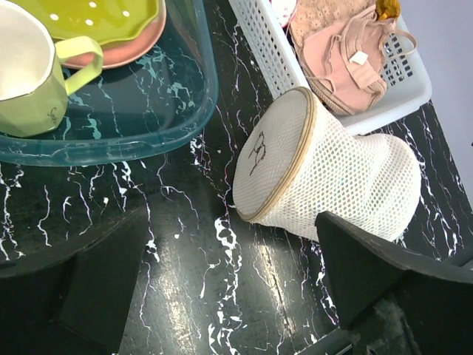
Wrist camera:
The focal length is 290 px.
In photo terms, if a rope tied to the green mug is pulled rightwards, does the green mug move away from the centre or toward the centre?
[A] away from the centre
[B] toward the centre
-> [B] toward the centre
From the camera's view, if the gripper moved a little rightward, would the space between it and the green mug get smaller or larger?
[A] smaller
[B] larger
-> [B] larger
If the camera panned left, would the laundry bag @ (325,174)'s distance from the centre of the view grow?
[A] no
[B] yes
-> [B] yes
